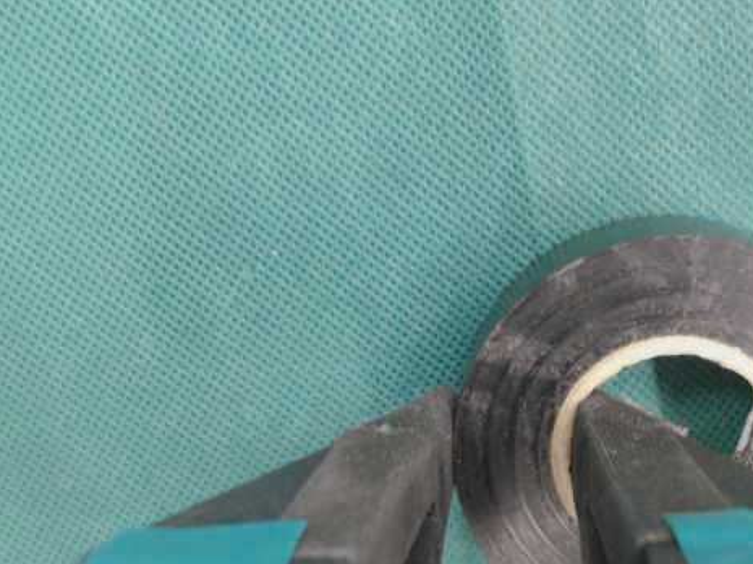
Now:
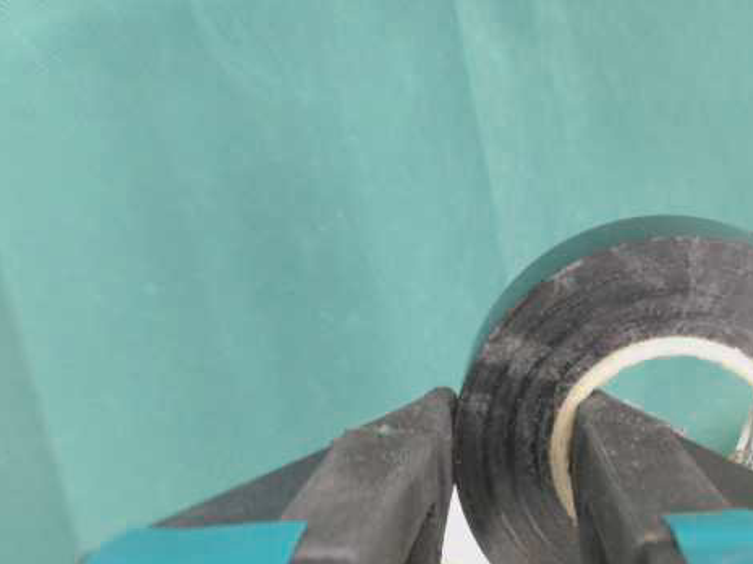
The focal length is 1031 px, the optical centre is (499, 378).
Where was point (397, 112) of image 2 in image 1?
[374, 51]
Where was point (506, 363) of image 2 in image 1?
moved
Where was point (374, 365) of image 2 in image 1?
hidden
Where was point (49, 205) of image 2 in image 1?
out of view
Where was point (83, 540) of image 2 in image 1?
out of view
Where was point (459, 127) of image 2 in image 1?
[484, 79]
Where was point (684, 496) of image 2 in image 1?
on the gripper
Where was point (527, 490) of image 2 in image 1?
moved
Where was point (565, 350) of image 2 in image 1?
moved
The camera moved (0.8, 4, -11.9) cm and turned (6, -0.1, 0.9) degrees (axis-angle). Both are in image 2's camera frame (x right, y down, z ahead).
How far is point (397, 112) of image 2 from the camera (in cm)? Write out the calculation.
Match in image 1: (374, 51)
Lens distortion: small
Without the rotation = (374, 51) rotated by (-6, 0.1, -0.9) degrees = (375, 168)
Disparity in y = 168 - 112 = 56 px
Pixels from centre = 168 - 378 = -210 px
Depth = (focal length * move down - pixels from centre * move ahead) / disparity = (1031 * 4 - (-210) * (-11.9)) / 56 = (4124 - 2499) / 56 = 1625 / 56 = 29.0 cm
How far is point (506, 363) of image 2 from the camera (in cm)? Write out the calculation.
Match in image 1: it moved, so can't triangulate
Depth by eye ~ 14.3 cm
